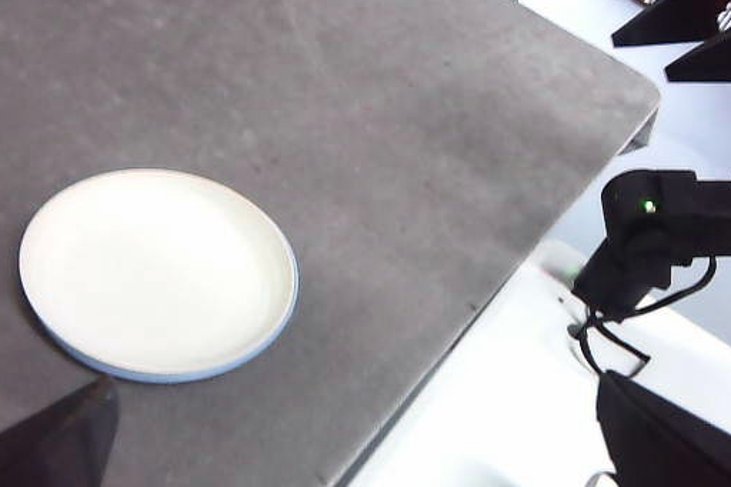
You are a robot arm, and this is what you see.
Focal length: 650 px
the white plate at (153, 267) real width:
8.2 inches
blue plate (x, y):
(267, 334)
